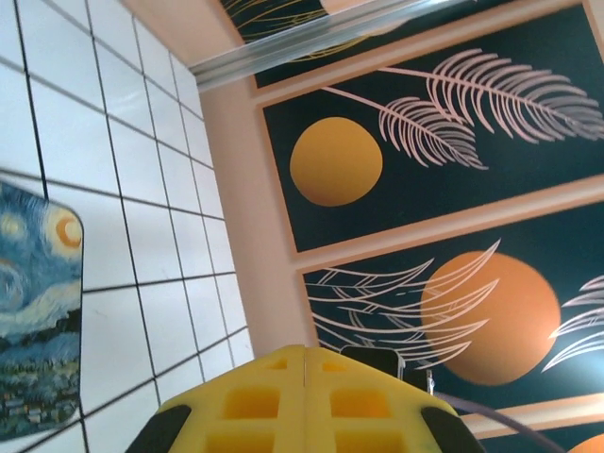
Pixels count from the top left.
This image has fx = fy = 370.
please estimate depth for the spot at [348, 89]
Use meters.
The depth is 0.74 meters.
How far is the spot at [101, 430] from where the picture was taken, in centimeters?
31 centimeters.
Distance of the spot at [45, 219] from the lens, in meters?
The depth is 0.22 meters.
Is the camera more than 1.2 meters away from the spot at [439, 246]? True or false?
false
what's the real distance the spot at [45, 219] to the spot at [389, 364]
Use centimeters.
Just about 23 centimeters.
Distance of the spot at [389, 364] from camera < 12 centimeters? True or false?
false
